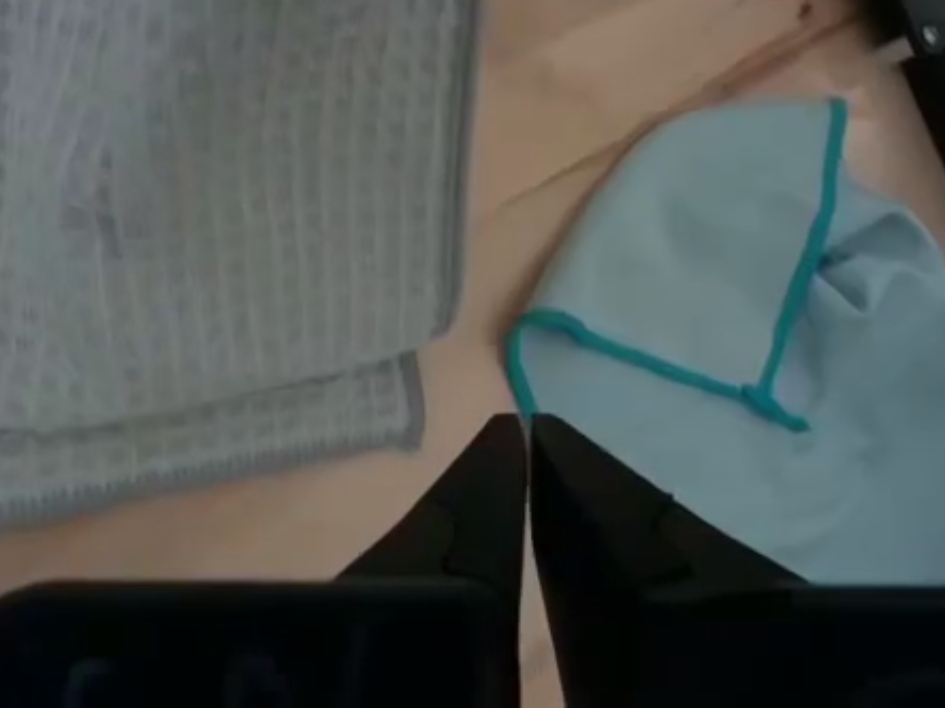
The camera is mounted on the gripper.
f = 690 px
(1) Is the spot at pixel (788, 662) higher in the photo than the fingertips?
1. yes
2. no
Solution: 2
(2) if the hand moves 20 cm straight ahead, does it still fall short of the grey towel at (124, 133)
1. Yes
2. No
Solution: 2
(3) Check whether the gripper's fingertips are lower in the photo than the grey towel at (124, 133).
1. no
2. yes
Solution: 2
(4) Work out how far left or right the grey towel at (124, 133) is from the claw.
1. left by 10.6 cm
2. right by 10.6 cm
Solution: 1
